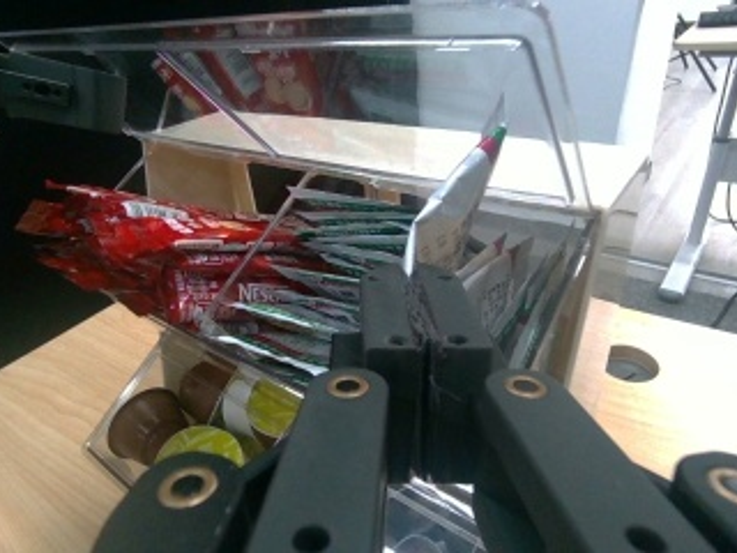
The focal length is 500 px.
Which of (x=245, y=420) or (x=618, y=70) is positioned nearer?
(x=245, y=420)

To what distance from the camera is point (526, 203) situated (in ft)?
0.559

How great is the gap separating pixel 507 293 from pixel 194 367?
26.3 centimetres

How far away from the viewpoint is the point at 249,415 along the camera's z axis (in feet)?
1.017

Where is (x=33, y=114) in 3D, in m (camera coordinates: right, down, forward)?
(-0.131, -0.064, 0.193)

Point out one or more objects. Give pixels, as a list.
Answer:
- white sachet (447, 213)

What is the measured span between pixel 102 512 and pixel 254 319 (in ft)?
0.869

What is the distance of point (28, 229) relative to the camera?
0.842 ft

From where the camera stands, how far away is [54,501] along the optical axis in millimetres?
382

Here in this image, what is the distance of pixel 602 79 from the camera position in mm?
1561

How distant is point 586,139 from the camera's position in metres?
1.665

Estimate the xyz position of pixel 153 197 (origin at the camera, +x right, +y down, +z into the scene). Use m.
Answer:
(-0.137, -0.051, 0.316)

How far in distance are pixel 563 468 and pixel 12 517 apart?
460 millimetres

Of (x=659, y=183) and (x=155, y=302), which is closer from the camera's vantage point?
(x=155, y=302)

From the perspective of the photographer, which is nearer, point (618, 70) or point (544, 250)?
point (544, 250)

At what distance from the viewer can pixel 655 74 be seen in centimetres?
183.1

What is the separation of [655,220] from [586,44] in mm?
812

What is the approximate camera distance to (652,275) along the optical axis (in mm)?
1684
